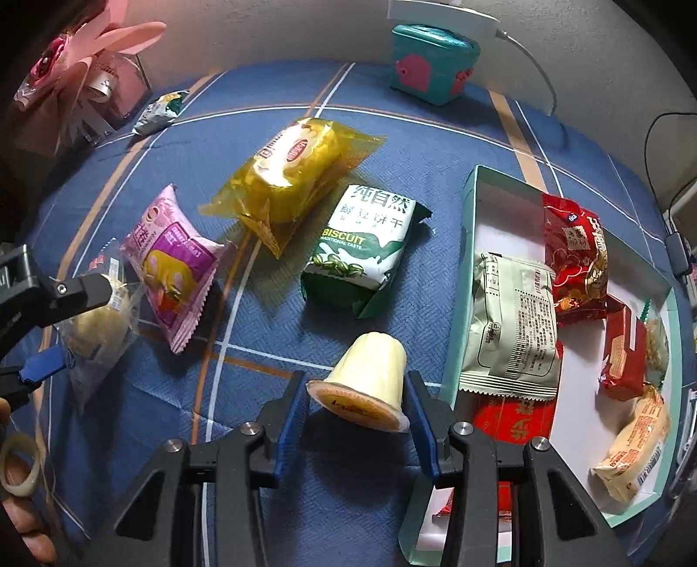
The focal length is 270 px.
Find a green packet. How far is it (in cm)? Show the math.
Position in the image: (352, 266)
Edges: (322, 230), (396, 268)
Size in pixels = sqrt((396 - 322)**2 + (268 - 230)**2) = 83 px
Real size ~ 4.2 cm
Distance from the camera = focal length * real size / size in pixels = 270 * 4.2 / 83 = 13.7 cm
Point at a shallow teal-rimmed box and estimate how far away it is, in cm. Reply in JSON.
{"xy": [490, 189], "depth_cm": 15.5}
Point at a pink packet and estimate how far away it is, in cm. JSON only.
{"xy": [175, 262], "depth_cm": 11.8}
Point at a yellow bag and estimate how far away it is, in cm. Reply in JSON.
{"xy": [286, 178], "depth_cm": 12.9}
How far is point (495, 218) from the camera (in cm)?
16.6
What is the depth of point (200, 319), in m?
0.141
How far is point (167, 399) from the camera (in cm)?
12.4
